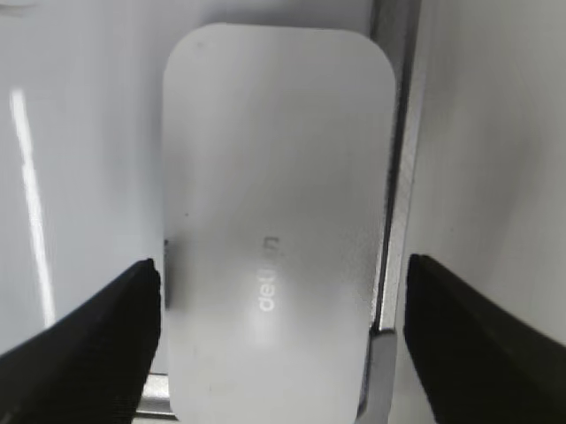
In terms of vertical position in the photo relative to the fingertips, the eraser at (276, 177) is further up.
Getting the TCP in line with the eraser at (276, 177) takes 0 centimetres to the left and 3 centimetres up.
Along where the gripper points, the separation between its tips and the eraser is 1 centimetre.
